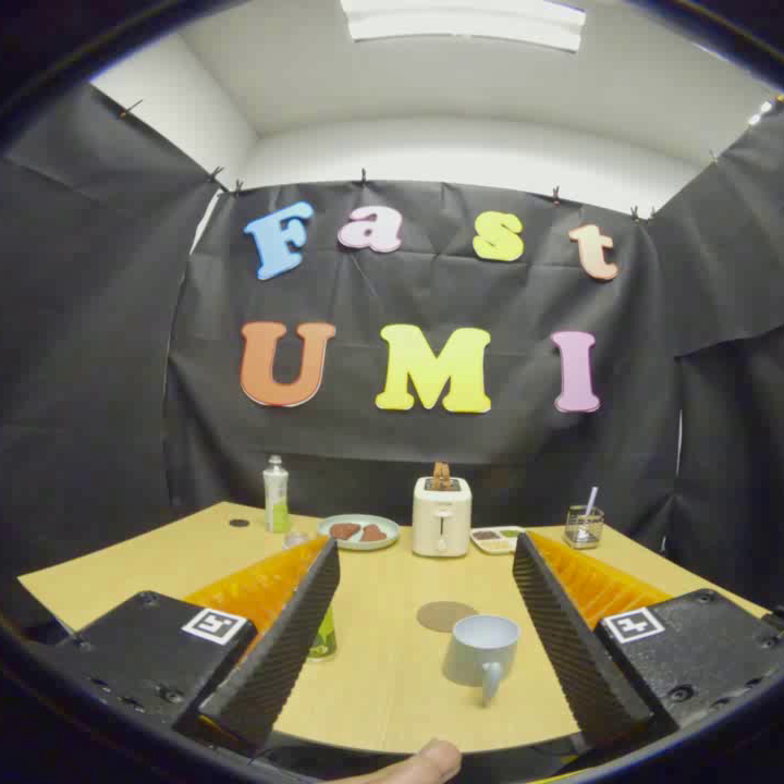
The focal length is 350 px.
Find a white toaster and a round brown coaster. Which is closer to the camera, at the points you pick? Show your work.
White toaster: pixel (438, 504), depth: about 69.3 cm
Round brown coaster: pixel (438, 613), depth: about 43.0 cm
Depths: 43.0 < 69.3
Answer: round brown coaster
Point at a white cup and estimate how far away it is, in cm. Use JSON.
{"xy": [481, 649], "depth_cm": 25.5}
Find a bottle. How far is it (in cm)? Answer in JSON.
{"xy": [273, 477], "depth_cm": 75.2}
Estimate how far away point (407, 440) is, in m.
1.012
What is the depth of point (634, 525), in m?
0.996
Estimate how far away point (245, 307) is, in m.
1.024
